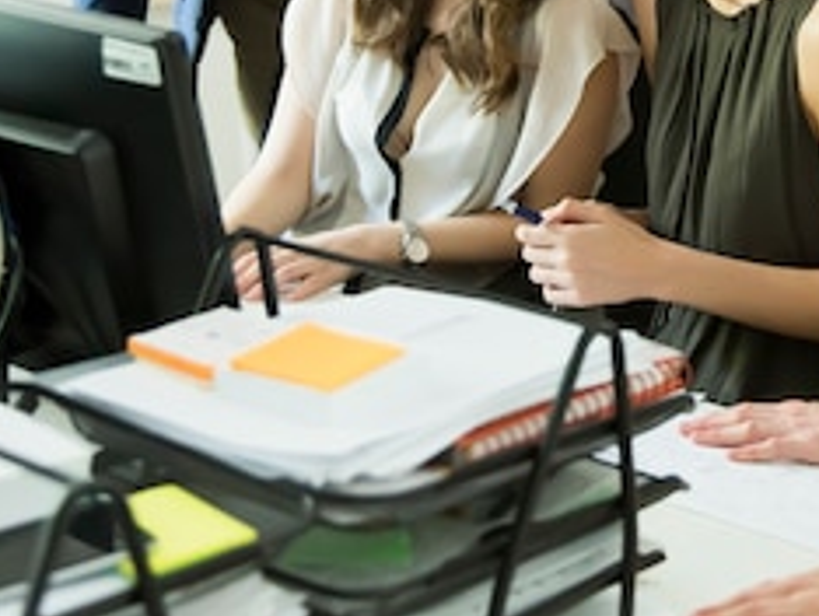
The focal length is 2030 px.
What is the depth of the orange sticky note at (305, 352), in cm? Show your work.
Opposite edges: (230, 366), (401, 350)
Physical span ≈ 8.6 cm
Apparent span = √((401 - 230)² + (366 - 350)²) = 172 px
Distance from the camera = focal length · physical span / apparent span = 2030 · 8.6 / 172 = 101.5 cm
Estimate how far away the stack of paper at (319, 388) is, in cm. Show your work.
Opposite edges: (102, 412), (655, 344)
Physical span ≈ 27.3 cm
Apparent span = √((655 - 102)² + (412 - 344)²) = 557 px
Distance from the camera = focal length · physical span / apparent span = 2030 · 27.3 / 557 = 99.5 cm
